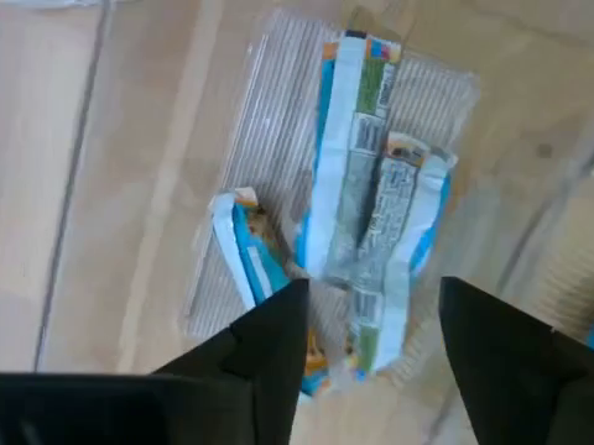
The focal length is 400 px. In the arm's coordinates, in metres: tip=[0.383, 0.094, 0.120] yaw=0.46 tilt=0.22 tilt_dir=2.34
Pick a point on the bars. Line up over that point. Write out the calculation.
Bars: pixel (391, 213)
Spot straight below the gripper: (359, 235)
Offset right in the picture ≈ 0.016 m
Offset up in the picture ≈ 0.012 m
Picture right, in the arm's axes = (cos(yaw), sin(yaw)) = (cos(0.46), sin(0.46)) = (0.896, 0.444)
Picture up, in the arm's axes = (-sin(yaw), cos(yaw)) = (-0.444, 0.896)
Move = offset right × picture right + offset up × picture up = 0.016 × (0.896, 0.444) + 0.012 × (-0.444, 0.896) = (0.009, 0.018) m
Goal = tip + move = (0.383, 0.094) + (0.009, 0.018) = (0.392, 0.112) m
Length of the move = √(0.009² + 0.018²) = 0.02012 m
Lined up before moving (within 0.02 m)? 0.02012 ≥ 0.02, so no
